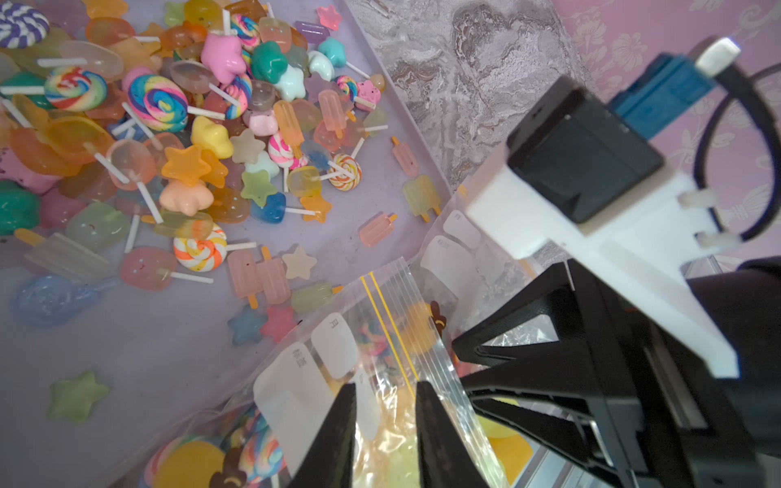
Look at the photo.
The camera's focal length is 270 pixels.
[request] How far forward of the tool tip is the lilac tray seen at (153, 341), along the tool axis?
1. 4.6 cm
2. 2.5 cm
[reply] 1
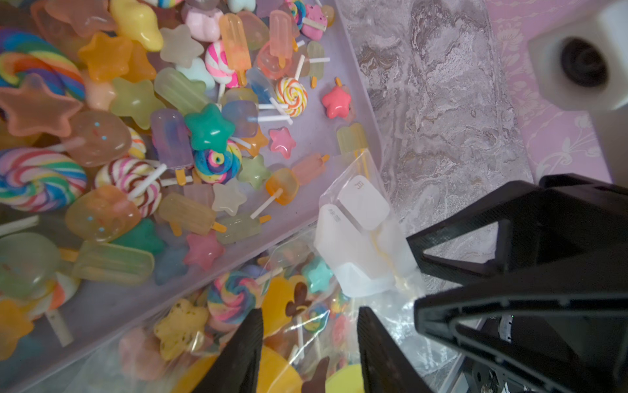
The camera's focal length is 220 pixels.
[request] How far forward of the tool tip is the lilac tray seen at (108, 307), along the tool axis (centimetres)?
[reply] 0.9 cm
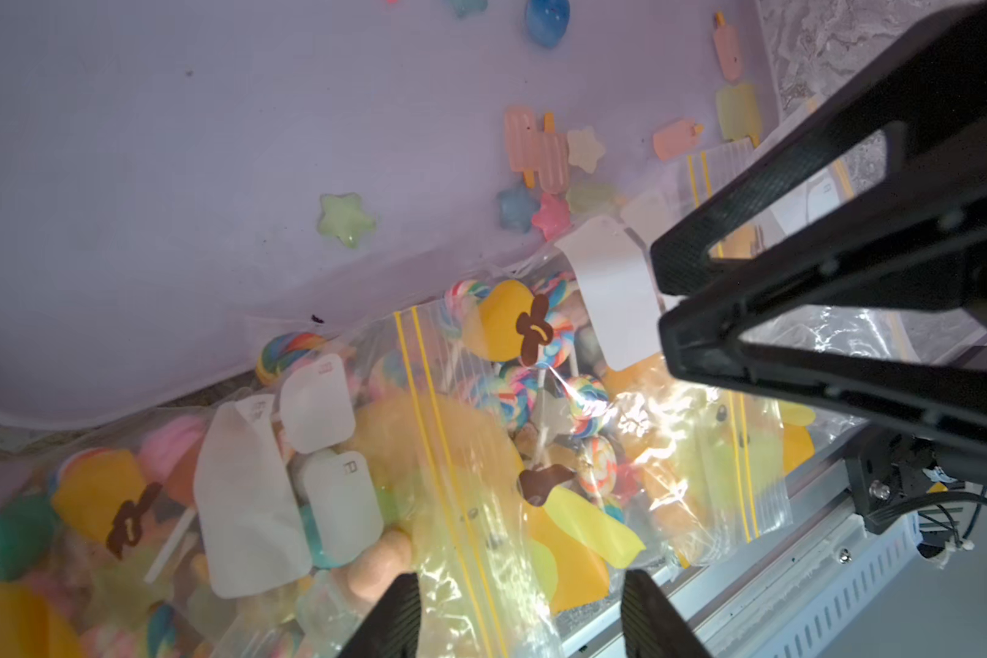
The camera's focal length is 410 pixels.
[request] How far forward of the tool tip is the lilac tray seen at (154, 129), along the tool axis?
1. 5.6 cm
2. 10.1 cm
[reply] 2
